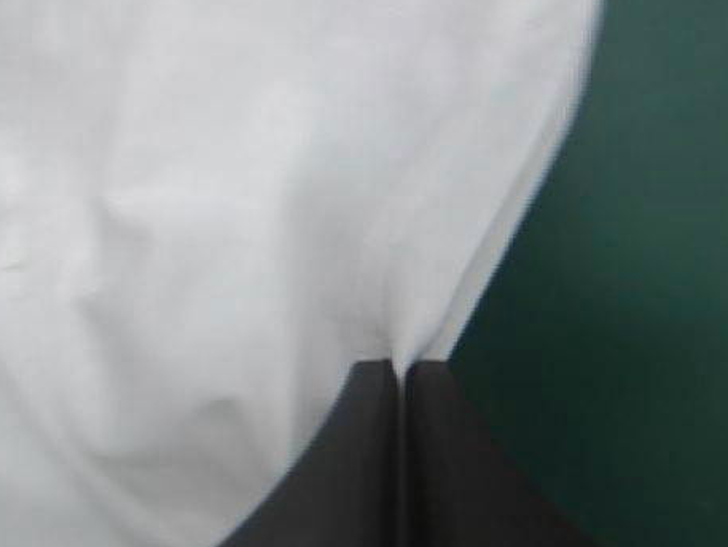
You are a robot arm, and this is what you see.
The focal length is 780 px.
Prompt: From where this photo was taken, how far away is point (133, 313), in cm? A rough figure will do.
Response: Somewhere near 19 cm.

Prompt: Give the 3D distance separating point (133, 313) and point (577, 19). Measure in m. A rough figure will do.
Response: roughly 0.12 m

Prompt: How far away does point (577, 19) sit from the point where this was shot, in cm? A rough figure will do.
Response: The camera is 17 cm from point (577, 19).

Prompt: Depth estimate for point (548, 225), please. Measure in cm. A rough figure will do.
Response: Estimated at 18 cm.

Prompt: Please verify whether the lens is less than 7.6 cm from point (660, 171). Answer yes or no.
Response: No

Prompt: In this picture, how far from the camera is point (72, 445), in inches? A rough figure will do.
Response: 8 in, roughly.

